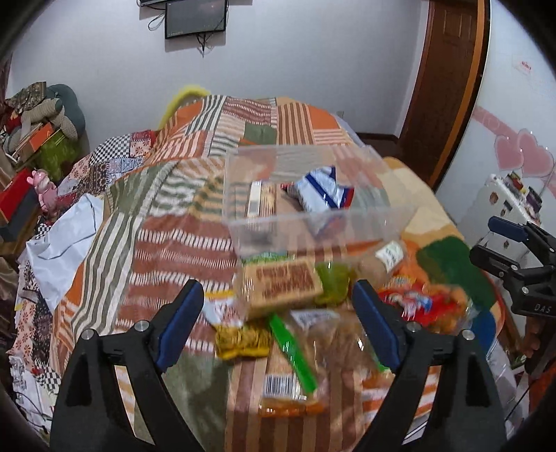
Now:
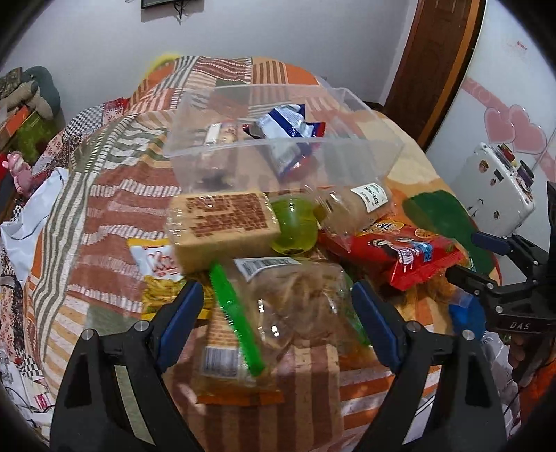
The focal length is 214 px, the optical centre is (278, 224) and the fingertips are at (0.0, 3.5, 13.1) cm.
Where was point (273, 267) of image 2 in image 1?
[321, 318]
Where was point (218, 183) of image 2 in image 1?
[264, 242]
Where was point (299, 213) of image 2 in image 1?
[335, 273]
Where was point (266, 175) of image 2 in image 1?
[304, 234]
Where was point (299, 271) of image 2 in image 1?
[339, 321]
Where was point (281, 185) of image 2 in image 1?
[317, 243]
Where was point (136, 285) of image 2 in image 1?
[200, 328]
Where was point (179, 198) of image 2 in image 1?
[250, 266]
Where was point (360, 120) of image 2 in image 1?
[380, 171]
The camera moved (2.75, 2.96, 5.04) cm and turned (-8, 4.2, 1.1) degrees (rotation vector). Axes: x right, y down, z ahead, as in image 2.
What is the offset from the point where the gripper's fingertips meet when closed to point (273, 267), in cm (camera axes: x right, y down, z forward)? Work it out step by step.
Same point in image 1: (321, 318)
Lens distortion: too large to triangulate
Depth by eye ≈ 12.2 cm
Right of the camera = (x - centre x) × depth / focal length = (273 - 278) × 12.2 / 214 = -0.3 cm
Down from the camera = (y - centre y) × depth / focal length = (267 - 224) × 12.2 / 214 = 2.5 cm
Offset = (right, down, depth) - fingertips = (-0.3, 2.5, 12.2) - (0.0, 3.5, 13.1) = (-0.3, -1.0, -0.9) cm
Between the fingers? maybe
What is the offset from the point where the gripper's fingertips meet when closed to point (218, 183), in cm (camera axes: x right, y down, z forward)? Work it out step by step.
Same point in image 1: (264, 242)
Lens distortion: too large to triangulate
Depth by eye ≈ 20.9 cm
Right of the camera ≈ -6.2 cm
Down from the camera ≈ -4.2 cm
Offset = (right, down, depth) - fingertips = (-6.2, -4.2, 20.9) - (0.0, 3.5, 13.1) = (-6.2, -7.7, 7.8) cm
Between the fingers? no
